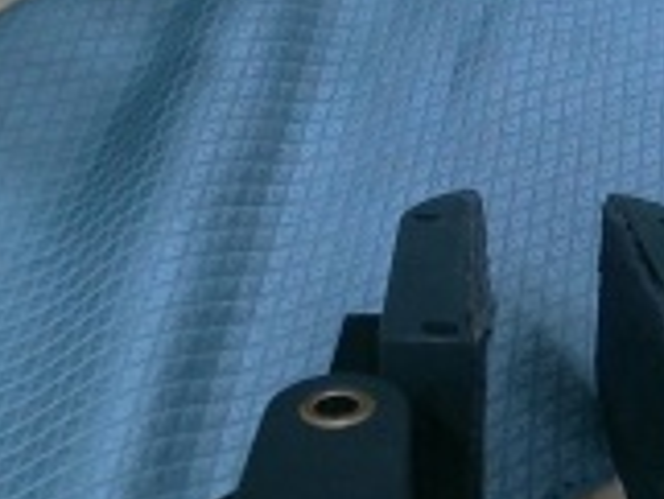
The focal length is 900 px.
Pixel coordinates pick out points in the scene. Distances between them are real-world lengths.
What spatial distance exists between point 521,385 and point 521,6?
73 mm

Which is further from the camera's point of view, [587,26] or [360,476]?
[587,26]

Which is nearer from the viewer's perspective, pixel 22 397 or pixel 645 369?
pixel 645 369

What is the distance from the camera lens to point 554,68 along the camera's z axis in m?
0.140

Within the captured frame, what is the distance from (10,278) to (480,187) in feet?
0.224

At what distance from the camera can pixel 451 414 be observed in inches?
2.82

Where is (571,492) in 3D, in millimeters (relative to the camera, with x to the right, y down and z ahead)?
(28, 28, 100)

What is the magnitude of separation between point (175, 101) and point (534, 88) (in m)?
0.056

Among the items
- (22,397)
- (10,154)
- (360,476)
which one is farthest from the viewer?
(10,154)

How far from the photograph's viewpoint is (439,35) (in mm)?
147

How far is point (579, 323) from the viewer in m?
0.105

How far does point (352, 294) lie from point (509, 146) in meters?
0.034

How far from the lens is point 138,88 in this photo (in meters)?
0.149

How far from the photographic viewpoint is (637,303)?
79mm

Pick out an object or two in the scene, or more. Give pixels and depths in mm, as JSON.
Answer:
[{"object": "cloth", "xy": [422, 18], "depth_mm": 149}]

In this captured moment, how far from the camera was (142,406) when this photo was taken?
0.122 m

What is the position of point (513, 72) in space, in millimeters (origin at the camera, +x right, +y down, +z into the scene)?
(29, -28, 141)

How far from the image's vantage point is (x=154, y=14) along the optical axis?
156 mm
